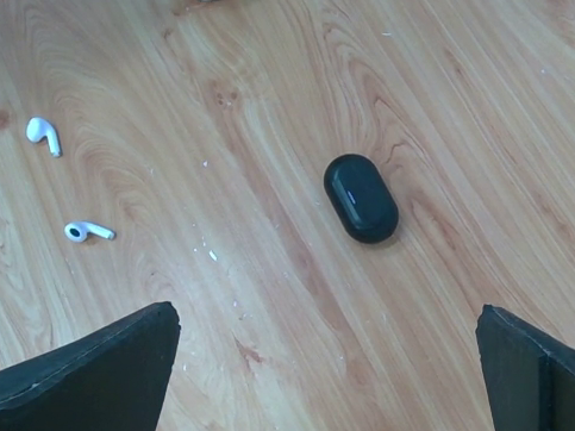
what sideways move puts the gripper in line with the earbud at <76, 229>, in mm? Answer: 181 mm to the left
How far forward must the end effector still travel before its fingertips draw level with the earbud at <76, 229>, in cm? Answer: 16.0 cm
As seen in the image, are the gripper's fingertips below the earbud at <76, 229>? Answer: yes
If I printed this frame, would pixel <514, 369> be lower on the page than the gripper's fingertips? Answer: yes
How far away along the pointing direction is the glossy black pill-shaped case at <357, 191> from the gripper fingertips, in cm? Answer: 17.7 cm
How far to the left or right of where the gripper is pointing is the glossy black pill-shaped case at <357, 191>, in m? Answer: 0.015 m to the right
